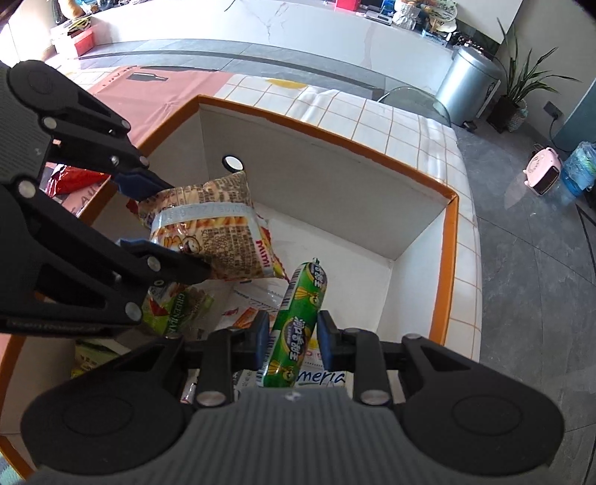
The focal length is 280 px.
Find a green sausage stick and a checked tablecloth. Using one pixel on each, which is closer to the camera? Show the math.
Green sausage stick: at (298, 320), depth ≈ 14.1 cm
Checked tablecloth: at (390, 123), depth ≈ 36.0 cm
Depths: 14.1 < 36.0
Answer: green sausage stick
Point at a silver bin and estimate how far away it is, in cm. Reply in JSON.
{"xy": [467, 80], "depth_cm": 95.0}
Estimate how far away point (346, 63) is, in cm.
127.9
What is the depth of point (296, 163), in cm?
21.2
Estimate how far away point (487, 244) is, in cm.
82.2
